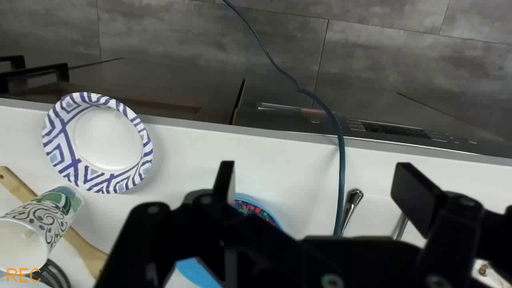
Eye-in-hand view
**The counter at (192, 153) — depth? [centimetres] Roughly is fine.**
46

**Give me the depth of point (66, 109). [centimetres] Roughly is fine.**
40

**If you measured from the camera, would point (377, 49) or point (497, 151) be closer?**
point (497, 151)

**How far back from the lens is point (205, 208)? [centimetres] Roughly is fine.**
11

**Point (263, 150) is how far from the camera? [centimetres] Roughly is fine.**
45

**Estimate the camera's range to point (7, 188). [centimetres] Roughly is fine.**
47

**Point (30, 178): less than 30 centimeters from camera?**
no

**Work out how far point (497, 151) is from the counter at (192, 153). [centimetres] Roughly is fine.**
53

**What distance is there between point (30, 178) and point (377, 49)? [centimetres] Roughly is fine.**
121

